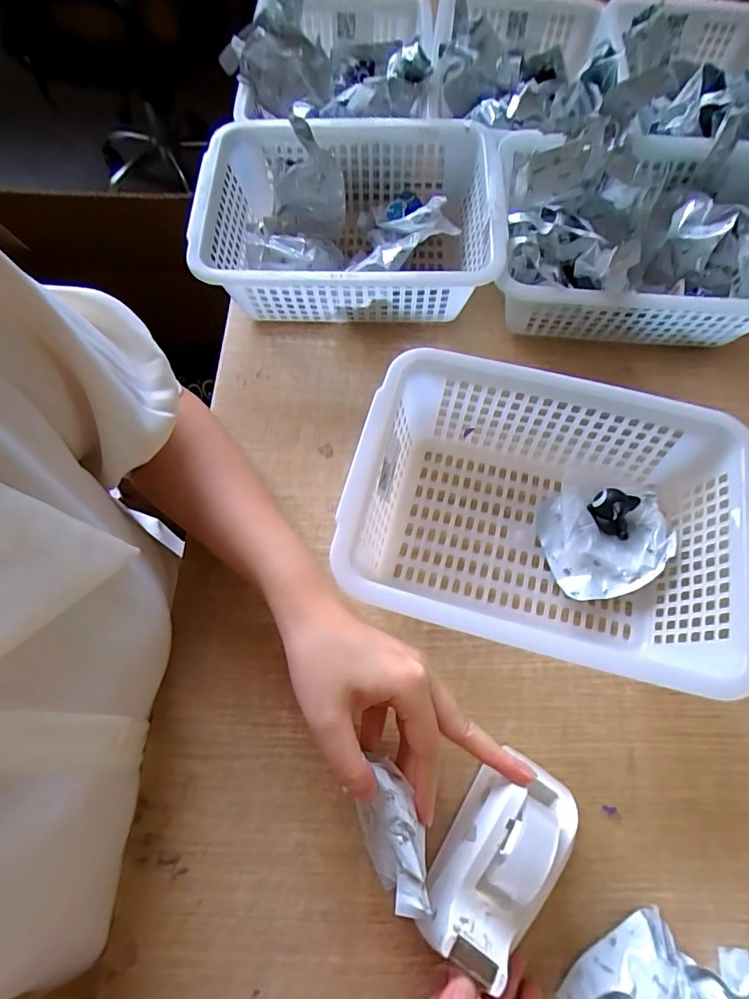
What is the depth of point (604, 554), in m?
0.366
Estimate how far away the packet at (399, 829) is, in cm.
27.2
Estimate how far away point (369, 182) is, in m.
0.415
